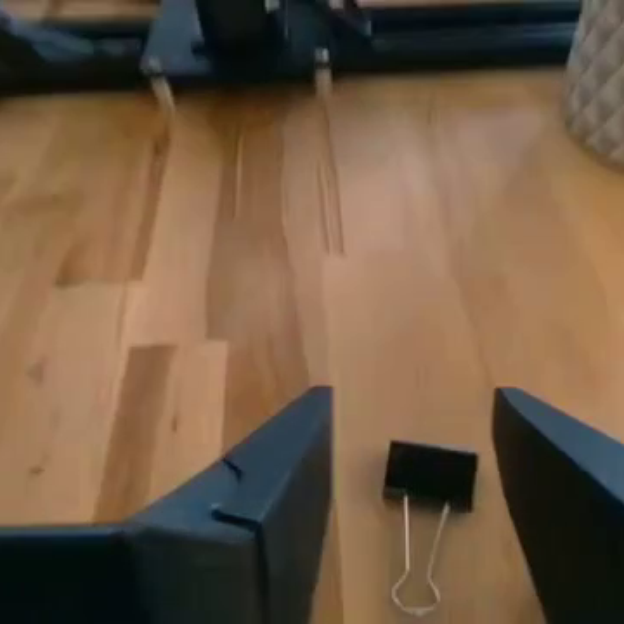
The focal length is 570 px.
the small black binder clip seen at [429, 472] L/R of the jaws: right
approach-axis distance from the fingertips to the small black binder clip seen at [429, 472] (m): 0.073
